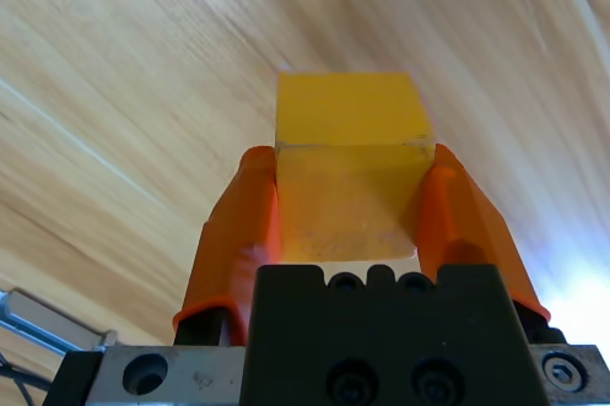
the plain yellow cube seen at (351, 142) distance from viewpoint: 5 inches
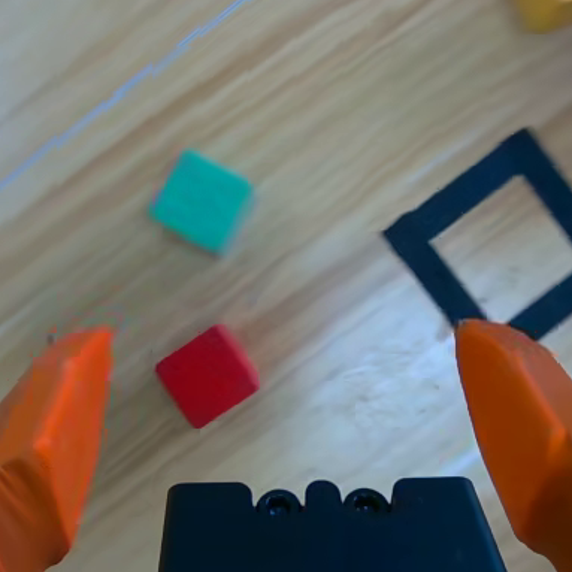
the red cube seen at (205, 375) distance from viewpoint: 12 inches
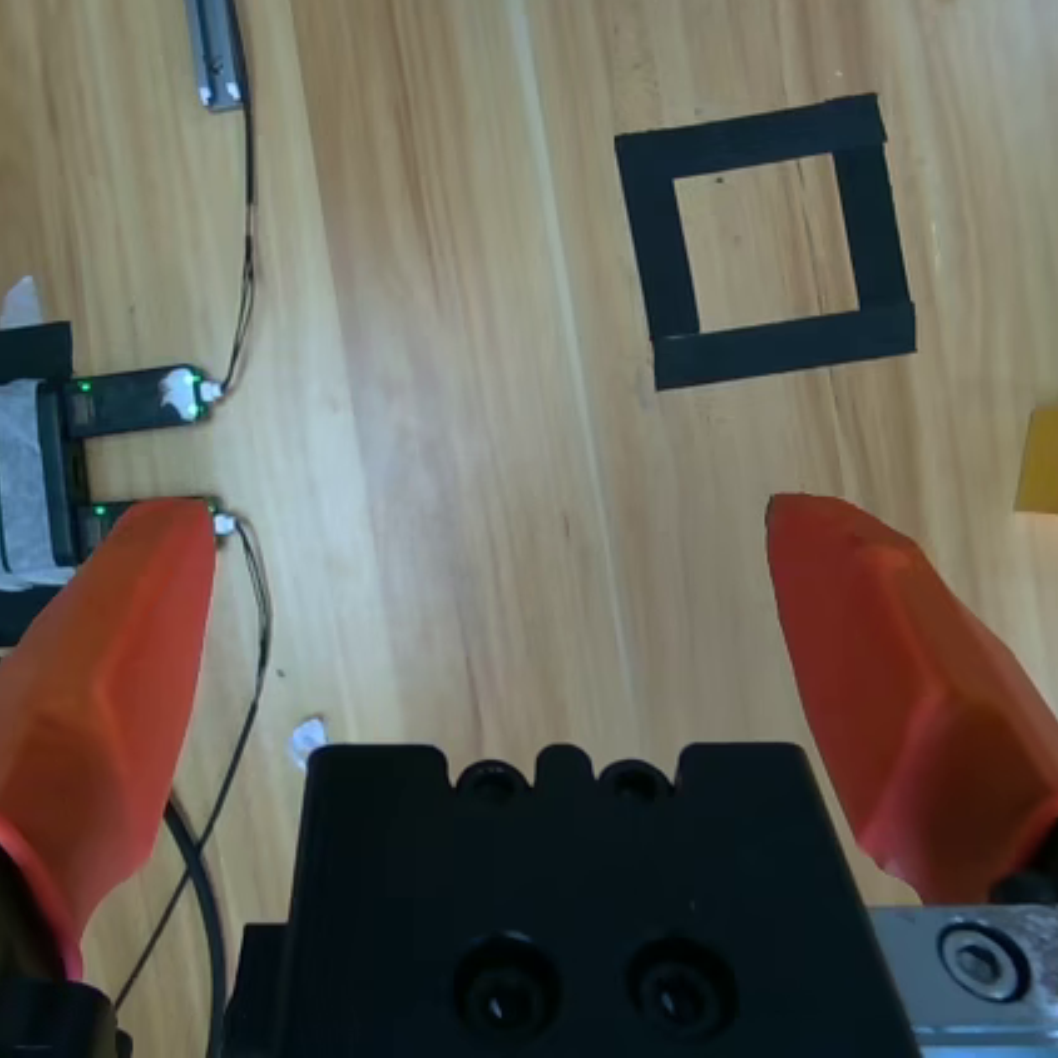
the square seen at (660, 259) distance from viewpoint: 15 inches
